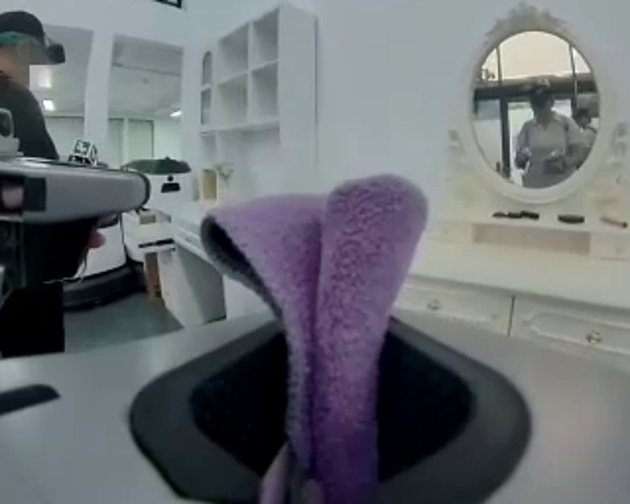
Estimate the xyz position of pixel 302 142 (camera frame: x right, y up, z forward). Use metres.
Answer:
(-0.071, 0.560, 1.464)

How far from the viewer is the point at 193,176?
2.439 meters

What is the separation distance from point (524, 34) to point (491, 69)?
0.179 metres

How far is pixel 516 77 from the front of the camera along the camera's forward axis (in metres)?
0.782

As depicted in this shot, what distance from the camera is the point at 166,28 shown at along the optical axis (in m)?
2.483

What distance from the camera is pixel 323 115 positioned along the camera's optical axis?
1.448 m

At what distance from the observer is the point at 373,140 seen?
126.8 cm

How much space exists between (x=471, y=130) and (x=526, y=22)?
0.442 metres

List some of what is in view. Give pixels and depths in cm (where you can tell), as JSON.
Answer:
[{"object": "oval mirror", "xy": [534, 111]}, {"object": "cloth", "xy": [337, 315], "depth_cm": 8.7}]

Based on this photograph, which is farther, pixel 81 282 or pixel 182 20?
pixel 182 20

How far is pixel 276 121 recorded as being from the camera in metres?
1.362

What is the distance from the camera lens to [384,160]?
1.246 meters

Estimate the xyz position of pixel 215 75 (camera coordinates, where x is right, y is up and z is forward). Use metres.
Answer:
(-0.700, 1.151, 1.715)

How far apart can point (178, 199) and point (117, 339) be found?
1.216 m

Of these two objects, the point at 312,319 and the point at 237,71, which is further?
the point at 237,71

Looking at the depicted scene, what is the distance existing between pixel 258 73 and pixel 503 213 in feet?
4.563

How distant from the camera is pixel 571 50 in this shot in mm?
616
